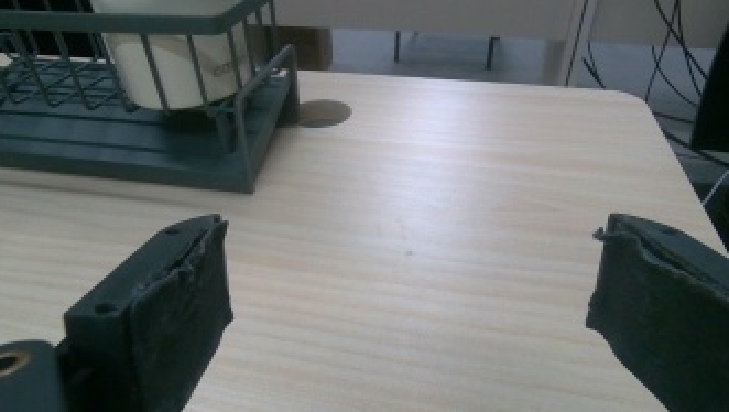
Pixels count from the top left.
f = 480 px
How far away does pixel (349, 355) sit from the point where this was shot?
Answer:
19.7 cm.
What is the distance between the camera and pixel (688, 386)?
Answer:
7.4 cm.
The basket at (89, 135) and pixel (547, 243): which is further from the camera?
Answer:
The basket at (89, 135).
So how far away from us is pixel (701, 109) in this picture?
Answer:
117.3 cm.
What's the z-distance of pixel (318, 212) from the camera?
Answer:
27.4 cm.
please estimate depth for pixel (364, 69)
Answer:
213.7 cm.
